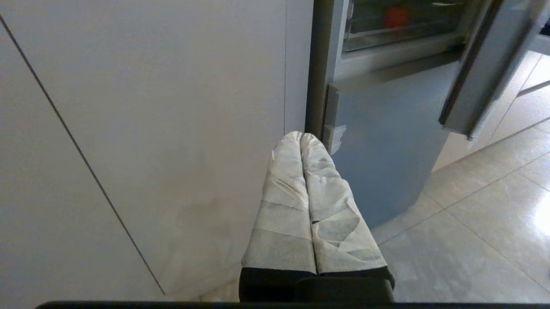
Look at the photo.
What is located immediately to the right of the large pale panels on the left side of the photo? A grey appliance with its door open stands next to the pale panels.
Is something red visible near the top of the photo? Yes, it is.
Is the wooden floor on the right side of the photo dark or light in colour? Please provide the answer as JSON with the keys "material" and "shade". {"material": "tile, not wood", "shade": "light"}
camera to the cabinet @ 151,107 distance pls 536 mm.
